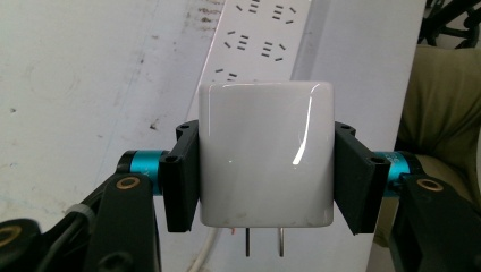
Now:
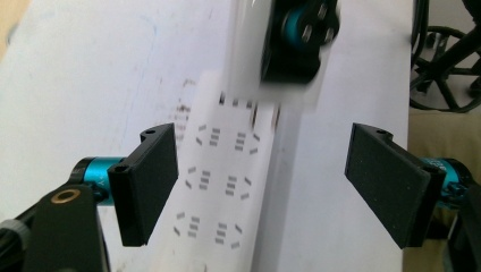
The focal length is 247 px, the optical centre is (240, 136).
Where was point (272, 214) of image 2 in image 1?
hidden
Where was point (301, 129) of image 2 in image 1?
[328, 16]
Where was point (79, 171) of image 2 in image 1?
on the gripper
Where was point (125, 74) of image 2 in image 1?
out of view
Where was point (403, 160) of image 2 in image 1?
on the gripper
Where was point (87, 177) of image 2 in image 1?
on the gripper
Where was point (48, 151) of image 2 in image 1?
[76, 12]
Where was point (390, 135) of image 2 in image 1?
on the gripper
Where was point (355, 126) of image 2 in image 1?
on the gripper
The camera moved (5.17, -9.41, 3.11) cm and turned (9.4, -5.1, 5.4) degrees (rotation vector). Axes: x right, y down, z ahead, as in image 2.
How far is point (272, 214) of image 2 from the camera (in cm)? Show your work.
Same point in image 1: hidden, so can't triangulate
Depth ≈ 24.1 cm
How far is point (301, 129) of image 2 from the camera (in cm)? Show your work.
Same point in image 1: (328, 16)
Lens distortion: small
Corrected for the turn = (328, 16) rotated by (-9.4, 5.1, -5.4) degrees = (337, 51)
Parallax in y = 51 − 129 = -78 px
Pixels from centre = 51 − 136 = -85 px
Depth = (focal length × move down − pixels from centre × move ahead) ÷ parallax = (247 × (-9.41) − (-85) × 3.11) ÷ (-78) = (-2324.27 − (-264.35)) ÷ (-78) = -2059.92 ÷ (-78) = 26.4 cm
